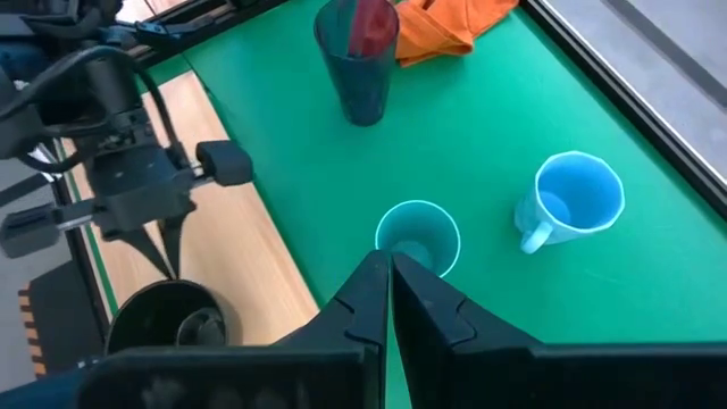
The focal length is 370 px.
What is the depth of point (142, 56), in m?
0.561
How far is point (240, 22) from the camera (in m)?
0.603
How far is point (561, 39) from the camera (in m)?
0.542
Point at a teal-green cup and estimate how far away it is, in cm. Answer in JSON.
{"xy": [419, 238], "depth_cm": 40.6}
